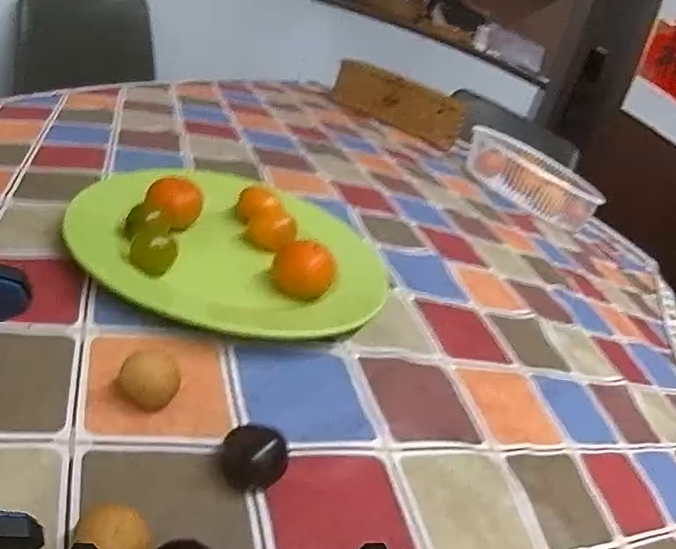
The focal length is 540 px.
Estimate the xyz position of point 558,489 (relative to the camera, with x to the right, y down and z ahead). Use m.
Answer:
(0.136, 0.117, 0.286)

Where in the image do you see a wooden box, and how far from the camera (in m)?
[400,102], 1.015 m

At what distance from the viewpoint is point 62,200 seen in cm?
37.3

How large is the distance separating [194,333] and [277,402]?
62 millimetres

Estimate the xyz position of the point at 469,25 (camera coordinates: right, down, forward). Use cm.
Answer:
(56.2, -102.3, 200.6)

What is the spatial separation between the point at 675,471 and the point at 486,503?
23.7 centimetres

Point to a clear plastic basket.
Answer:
(537, 179)

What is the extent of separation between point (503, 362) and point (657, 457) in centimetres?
16.0

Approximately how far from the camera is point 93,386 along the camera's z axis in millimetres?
226

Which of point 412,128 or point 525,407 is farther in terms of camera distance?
point 412,128

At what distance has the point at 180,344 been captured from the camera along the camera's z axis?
0.895 feet

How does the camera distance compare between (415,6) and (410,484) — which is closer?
(410,484)

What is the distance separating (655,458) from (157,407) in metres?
0.38

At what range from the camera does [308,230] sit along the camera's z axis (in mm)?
420

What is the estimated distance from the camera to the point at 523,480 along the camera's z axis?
0.921 feet

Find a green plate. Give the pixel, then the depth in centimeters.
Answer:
[308, 311], 31.8 centimeters

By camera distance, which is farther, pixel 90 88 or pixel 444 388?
pixel 90 88

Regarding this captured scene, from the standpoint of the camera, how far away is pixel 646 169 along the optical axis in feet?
6.88

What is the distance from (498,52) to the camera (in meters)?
2.02

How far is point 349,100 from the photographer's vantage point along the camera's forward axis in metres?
1.05
